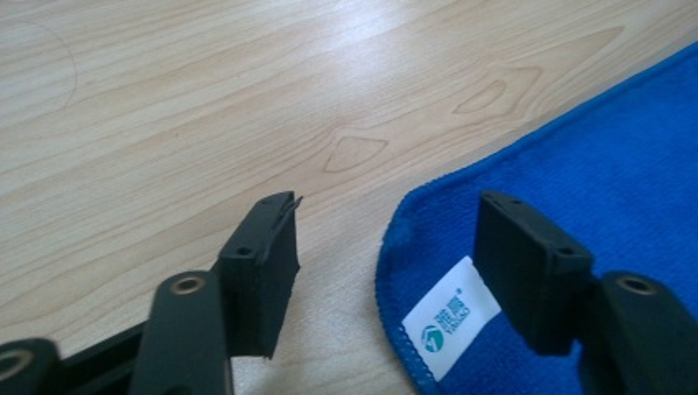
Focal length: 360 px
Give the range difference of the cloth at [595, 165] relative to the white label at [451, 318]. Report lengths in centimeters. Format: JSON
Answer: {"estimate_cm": 4.9}
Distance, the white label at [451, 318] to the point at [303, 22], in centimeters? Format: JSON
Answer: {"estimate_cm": 16.8}
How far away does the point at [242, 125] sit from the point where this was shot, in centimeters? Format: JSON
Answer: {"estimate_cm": 15.6}
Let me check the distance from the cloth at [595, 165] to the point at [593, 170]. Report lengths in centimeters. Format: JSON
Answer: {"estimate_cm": 0.3}
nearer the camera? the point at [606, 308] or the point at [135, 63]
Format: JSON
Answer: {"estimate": "point at [606, 308]"}
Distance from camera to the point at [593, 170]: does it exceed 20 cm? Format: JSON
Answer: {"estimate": false}
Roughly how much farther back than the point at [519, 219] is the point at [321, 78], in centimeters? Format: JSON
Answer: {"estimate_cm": 9.2}
